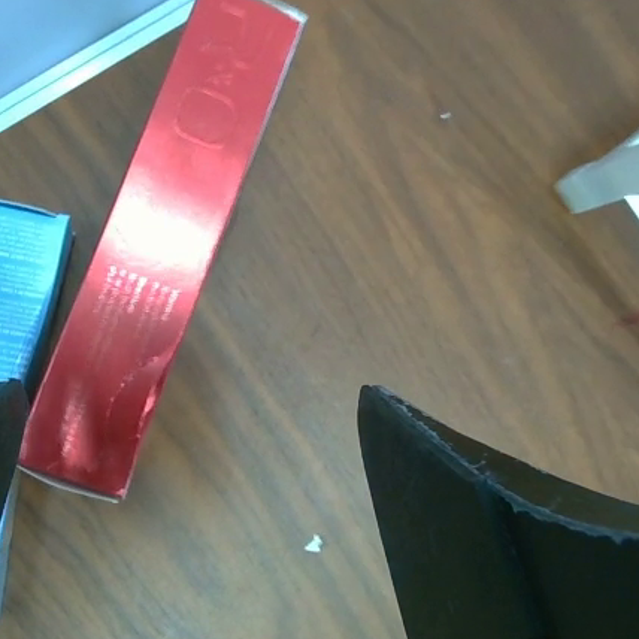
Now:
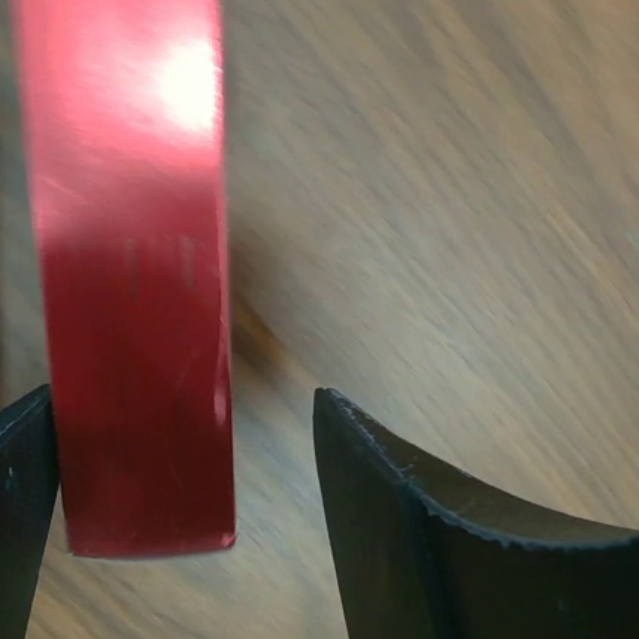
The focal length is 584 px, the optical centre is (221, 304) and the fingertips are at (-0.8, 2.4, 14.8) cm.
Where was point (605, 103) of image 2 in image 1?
[487, 275]
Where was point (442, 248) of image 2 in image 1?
[388, 351]
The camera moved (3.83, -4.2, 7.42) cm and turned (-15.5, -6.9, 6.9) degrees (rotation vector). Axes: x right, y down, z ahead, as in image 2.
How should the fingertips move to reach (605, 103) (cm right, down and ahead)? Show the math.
In image 1: (487, 275)
Lens distortion: small
Corrected for the turn = (487, 275) rotated by (15.5, 6.9, -6.9) degrees = (581, 61)
Parallax in y = 61 - 103 = -42 px
Pixels from centre = 61 - 304 = -243 px
Depth = (focal length × move down - pixels from centre × move ahead) / parallax = (584 × (-4.2) - (-243) × 7.42) / (-42) = (-2452.8 - (-1803.06)) / (-42) = -649.74 / (-42) = 15.5 cm
Right of the camera = (x - centre x) × depth / focal length = (605 - 221) × 15.5 / 584 = 10.2 cm
Down from the camera = (y - centre y) × depth / focal length = (103 - 304) × 15.5 / 584 = -5.3 cm
From the fingertips = (right, down, depth) - fingertips = (10.2, -5.3, 15.5) - (-0.8, 2.4, 14.8) = (11.0, -7.7, 0.7) cm
Between the fingers? no
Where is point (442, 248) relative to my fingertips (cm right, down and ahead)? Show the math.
In image 1: (388, 351)
Lens distortion: small
Corrected for the turn = (388, 351) rotated by (15.5, 6.9, -6.9) degrees = (467, 164)
Parallax in y = 164 - 248 = -84 px
Pixels from centre = 164 - 304 = -140 px
Depth = (focal length × move down - pixels from centre × move ahead) / parallax = (584 × (-4.2) - (-140) × 7.42) / (-84) = (-2452.8 - (-1038.8)) / (-84) = -1414 / (-84) = 16.8 cm
Right of the camera = (x - centre x) × depth / focal length = (442 - 221) × 16.8 / 584 = 6.4 cm
Down from the camera = (y - centre y) × depth / focal length = (248 - 304) × 16.8 / 584 = -1.6 cm
From the fingertips = (right, down, depth) - fingertips = (6.4, -1.6, 16.8) - (-0.8, 2.4, 14.8) = (7.2, -4.0, 2.0) cm
Between the fingers? no
